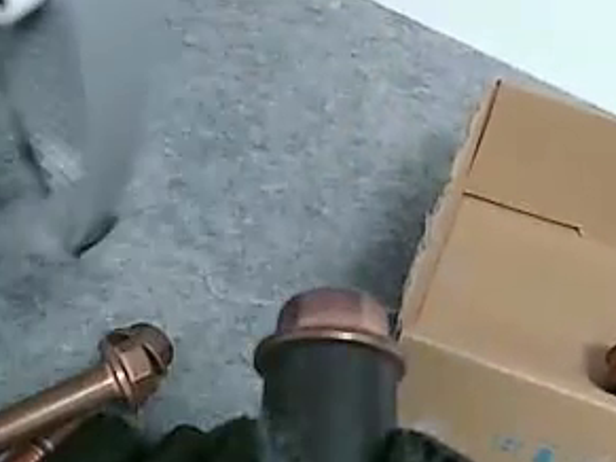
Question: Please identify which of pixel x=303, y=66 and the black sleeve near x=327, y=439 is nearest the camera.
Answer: black sleeve near x=327, y=439

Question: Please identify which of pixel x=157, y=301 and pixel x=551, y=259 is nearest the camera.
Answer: pixel x=157, y=301

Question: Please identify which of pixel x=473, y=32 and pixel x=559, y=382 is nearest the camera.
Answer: pixel x=559, y=382

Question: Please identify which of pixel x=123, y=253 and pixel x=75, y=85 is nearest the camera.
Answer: pixel x=75, y=85

